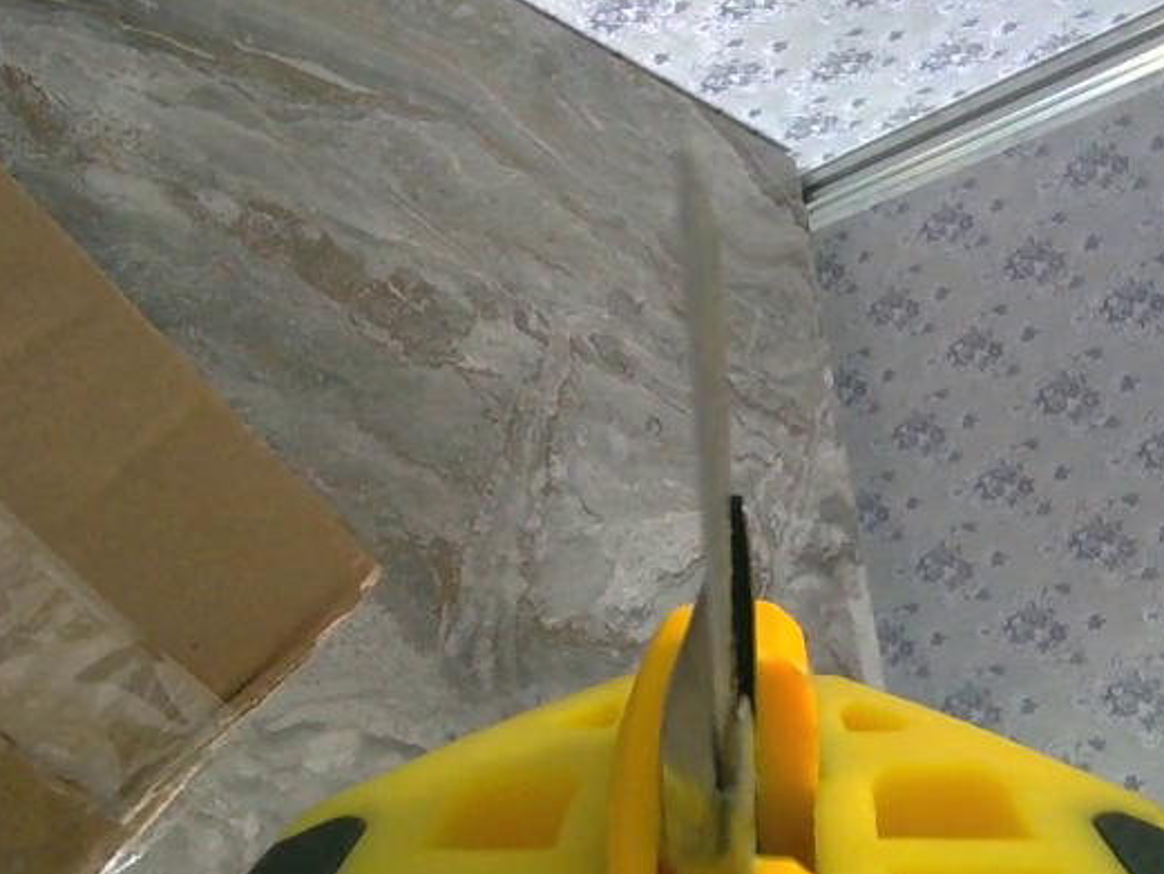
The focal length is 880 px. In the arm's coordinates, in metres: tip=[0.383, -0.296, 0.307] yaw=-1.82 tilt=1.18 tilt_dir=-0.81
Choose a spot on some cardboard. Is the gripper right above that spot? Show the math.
Cardboard: pixel (166, 568)
Spot straight below the gripper: (210, 758)
Error right in the image ~ -0.016 m
Error up in the image ~ 0.032 m
Image right, in the arm's axes = (cos(yaw), sin(yaw)) = (cos(-1.82), sin(-1.82)) = (-0.247, -0.969)
Image up, in the arm's axes = (-sin(yaw), cos(yaw)) = (0.969, -0.247)
Move = error right * image right + error up * image up = -0.016 * (-0.247, -0.969) + 0.032 * (0.969, -0.247) = (0.035, 0.008) m
Goal = tip + move = (0.383, -0.296) + (0.035, 0.008) = (0.418, -0.288) m
Length of the move = sqrt(0.035**2 + 0.008**2) = 0.036 m
Lined up (within 0.02 m)? 0.036 >= 0.02, so no
